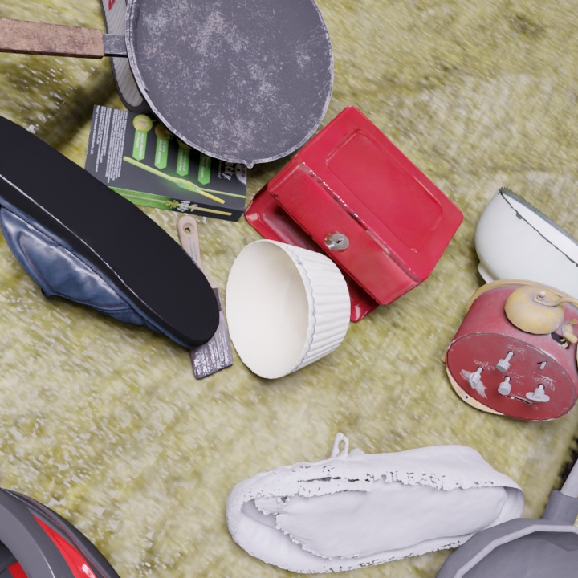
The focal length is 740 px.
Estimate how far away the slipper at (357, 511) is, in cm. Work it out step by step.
Edge pixels: (232, 539), (511, 479)
True span across the view ~ 23.4 cm
Span in the image = sqrt((511 - 232)**2 + (539 - 479)**2) = 285 px
Distance from the camera = focal length * true span / span in the image = 740 * 23.4 / 285 = 60.8 cm
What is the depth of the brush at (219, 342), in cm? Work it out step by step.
Edge pixels: (188, 214), (214, 373)
True span across the view ~ 14.3 cm
Span in the image = sqrt((214 - 188)**2 + (373 - 214)**2) = 161 px
Distance from the camera = focal length * true span / span in the image = 740 * 14.3 / 161 = 65.7 cm
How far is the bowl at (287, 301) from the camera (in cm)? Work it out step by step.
Edge pixels: (277, 241), (277, 378)
True span across the view ~ 11.6 cm
Span in the image = 378 - 241 = 137 px
Distance from the camera = focal length * true span / span in the image = 740 * 11.6 / 137 = 62.7 cm
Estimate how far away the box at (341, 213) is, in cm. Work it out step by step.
Edge pixels: (294, 154), (424, 281)
True span across the view ~ 16.5 cm
Span in the image = sqrt((424 - 294)**2 + (281 - 154)**2) = 182 px
Distance from the camera = focal length * true span / span in the image = 740 * 16.5 / 182 = 67.1 cm
